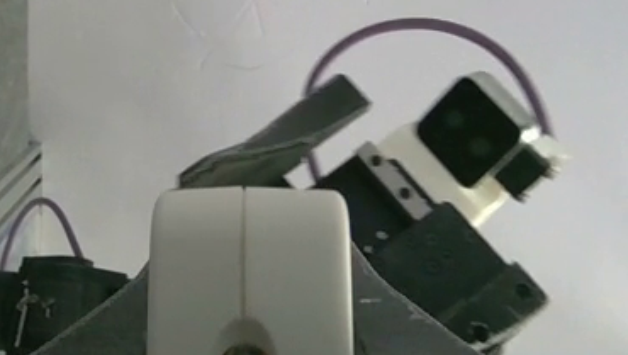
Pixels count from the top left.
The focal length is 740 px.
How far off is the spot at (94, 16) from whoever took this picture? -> approximately 79.2 centimetres
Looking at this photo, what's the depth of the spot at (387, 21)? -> approximately 81.8 centimetres
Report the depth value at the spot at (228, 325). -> approximately 6.8 centimetres
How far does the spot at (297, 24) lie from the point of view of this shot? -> approximately 81.3 centimetres
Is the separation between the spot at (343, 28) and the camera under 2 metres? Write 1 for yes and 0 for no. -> 1
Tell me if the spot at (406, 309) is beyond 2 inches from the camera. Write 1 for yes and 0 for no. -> 1
